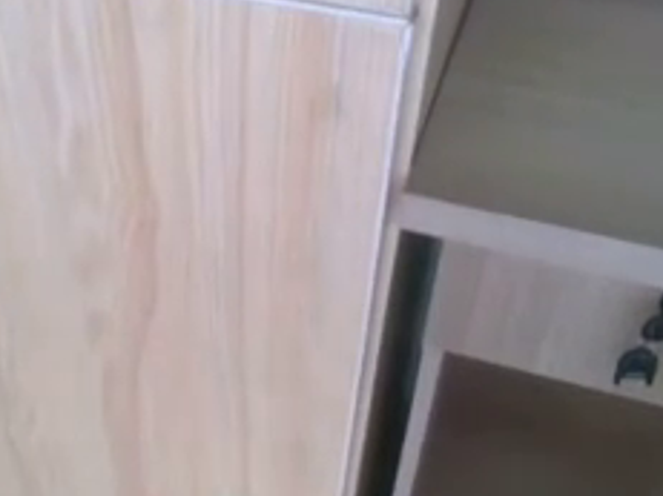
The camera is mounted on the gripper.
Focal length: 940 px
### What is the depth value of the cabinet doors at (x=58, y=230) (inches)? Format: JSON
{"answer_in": 25.3}

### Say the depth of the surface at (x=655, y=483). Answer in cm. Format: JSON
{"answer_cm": 103.0}

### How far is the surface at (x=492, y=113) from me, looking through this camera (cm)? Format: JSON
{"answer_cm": 61.4}

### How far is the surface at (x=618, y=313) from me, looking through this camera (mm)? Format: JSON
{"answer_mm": 580}

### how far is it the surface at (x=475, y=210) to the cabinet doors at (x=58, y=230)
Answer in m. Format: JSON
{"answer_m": 0.285}

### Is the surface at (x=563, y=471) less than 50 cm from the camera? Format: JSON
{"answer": false}

